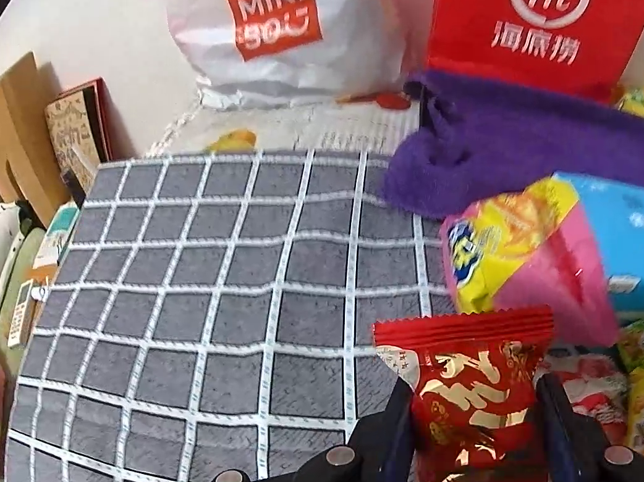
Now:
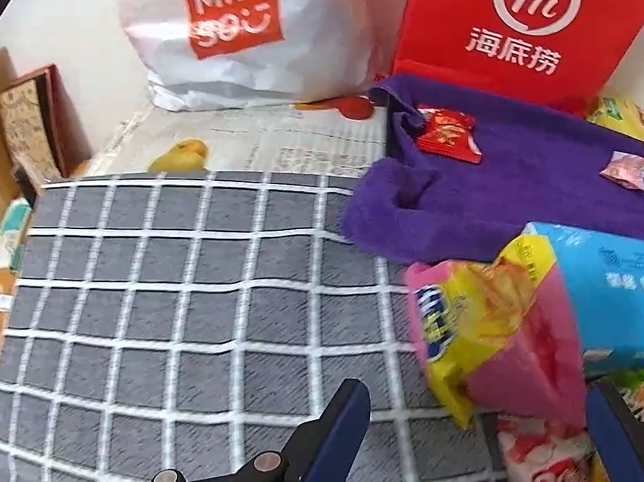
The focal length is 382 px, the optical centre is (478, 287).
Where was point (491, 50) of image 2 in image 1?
[515, 43]
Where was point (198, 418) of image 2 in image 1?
[231, 349]
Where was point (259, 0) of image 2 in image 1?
[298, 6]
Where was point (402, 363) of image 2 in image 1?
[434, 304]
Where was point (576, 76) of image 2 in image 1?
[596, 63]
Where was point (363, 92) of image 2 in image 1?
[400, 89]
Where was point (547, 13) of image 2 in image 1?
[561, 5]
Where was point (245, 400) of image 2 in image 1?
[279, 333]
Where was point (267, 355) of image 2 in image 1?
[304, 295]
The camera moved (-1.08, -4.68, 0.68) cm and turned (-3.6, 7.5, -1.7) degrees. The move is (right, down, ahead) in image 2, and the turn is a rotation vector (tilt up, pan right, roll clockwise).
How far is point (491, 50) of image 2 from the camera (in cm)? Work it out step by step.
Same point in image 1: (515, 43)
Lens distortion: too large to triangulate
Depth by eye ≈ 32.7 cm
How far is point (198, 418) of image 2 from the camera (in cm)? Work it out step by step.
Same point in image 1: (231, 349)
Lens distortion: too large to triangulate
Depth by eye ≈ 14.5 cm
